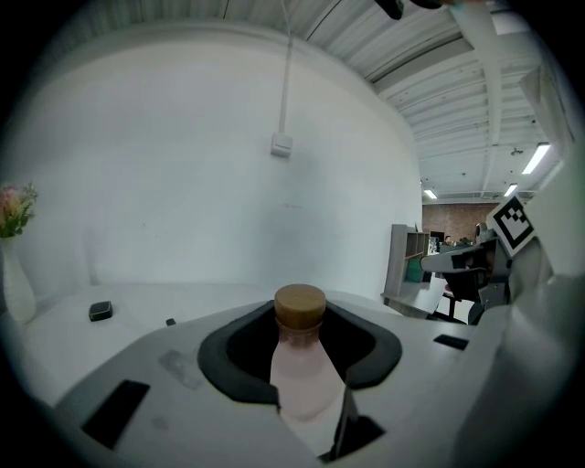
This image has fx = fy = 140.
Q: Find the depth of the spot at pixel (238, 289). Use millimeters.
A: Depth: 480 millimeters.
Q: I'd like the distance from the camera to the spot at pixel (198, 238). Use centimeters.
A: Maybe 42.7 centimeters.
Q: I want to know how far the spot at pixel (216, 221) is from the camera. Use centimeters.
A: Roughly 45.2 centimeters.
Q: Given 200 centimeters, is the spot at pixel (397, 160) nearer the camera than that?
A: yes
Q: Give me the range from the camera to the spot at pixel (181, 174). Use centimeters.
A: About 38.0 centimeters from the camera.
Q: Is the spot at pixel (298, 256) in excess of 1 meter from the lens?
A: no
